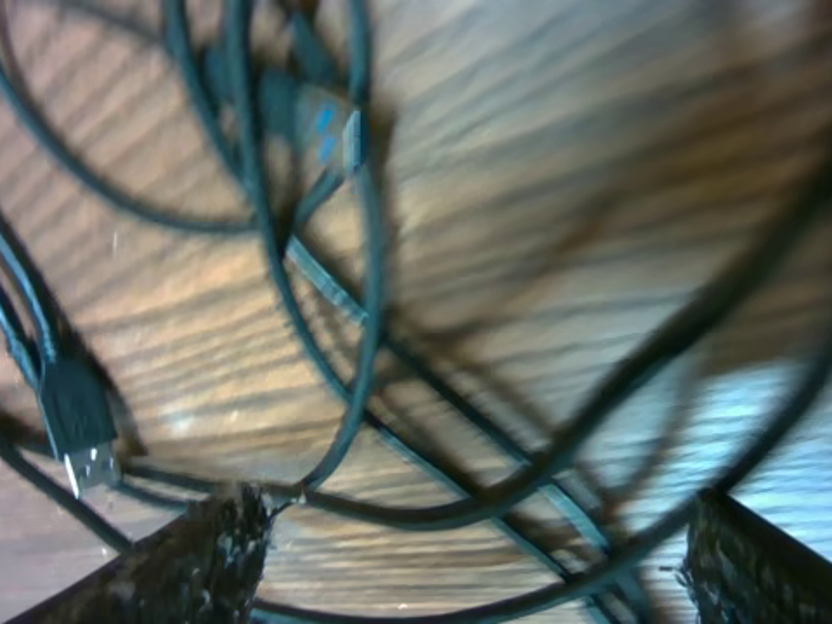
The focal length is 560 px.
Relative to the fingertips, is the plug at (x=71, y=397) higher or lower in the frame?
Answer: Higher.
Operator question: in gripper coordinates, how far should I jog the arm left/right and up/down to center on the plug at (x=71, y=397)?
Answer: Left by 124 mm, down by 22 mm.
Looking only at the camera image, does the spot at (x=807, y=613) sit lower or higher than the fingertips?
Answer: Lower.
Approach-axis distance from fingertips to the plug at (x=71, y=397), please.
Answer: 67 mm.
